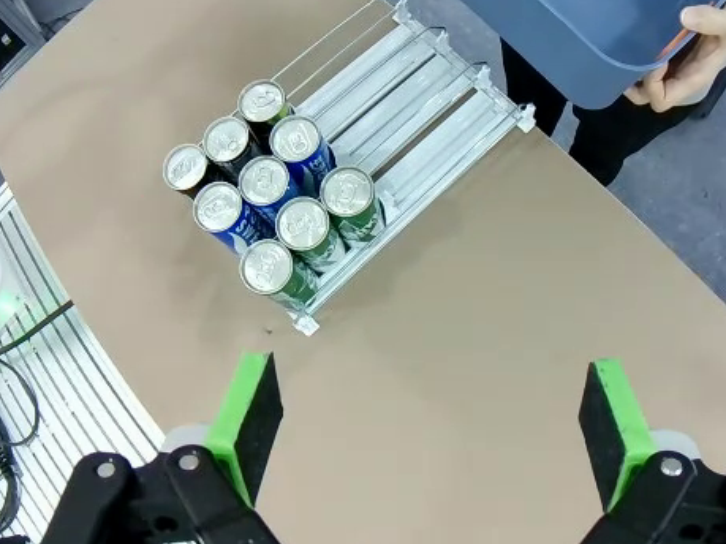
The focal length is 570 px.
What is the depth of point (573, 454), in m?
0.588
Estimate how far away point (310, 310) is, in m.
0.636
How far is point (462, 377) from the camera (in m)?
0.618
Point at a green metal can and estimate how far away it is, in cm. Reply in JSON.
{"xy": [304, 228], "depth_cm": 52.7}
